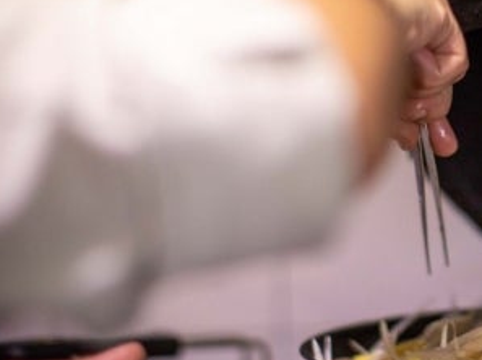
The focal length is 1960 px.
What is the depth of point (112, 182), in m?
0.88
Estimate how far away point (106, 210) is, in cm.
87.8
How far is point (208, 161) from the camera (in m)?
0.87
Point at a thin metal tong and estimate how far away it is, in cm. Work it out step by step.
Pixel: (421, 188)
Endpoints: (421, 124), (430, 273)
Span in the image = √((430 - 421)² + (273 - 124)²) = 149 px
True span ≈ 9.1 cm
Distance from the camera = focal length × true span / span in the image = 1960 × 9.1 / 149 = 119.7 cm
